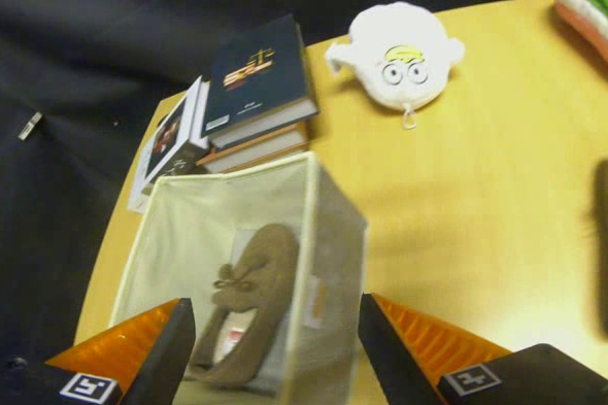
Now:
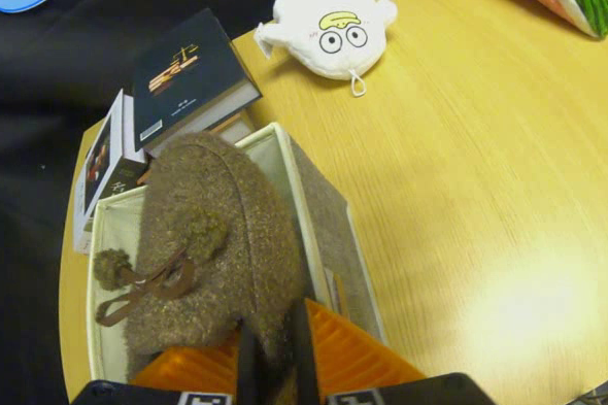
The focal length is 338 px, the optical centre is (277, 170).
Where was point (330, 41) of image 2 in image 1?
[392, 73]
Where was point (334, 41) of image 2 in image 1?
[395, 74]
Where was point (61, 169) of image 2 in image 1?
[132, 129]
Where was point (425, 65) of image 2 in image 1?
[479, 109]
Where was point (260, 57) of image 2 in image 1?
[327, 72]
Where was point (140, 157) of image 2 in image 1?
[203, 143]
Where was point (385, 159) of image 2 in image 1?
[413, 192]
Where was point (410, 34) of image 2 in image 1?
[474, 76]
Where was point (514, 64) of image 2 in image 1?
[563, 125]
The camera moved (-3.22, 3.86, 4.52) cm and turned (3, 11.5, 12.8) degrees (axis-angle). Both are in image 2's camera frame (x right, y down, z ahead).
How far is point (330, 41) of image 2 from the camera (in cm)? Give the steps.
Same point in image 1: (392, 73)
Lens distortion: too large to triangulate
Depth ≈ 39.1 cm
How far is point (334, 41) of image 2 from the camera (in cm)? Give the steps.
Same point in image 1: (395, 74)
Lens distortion: too large to triangulate
Depth ≈ 38.8 cm
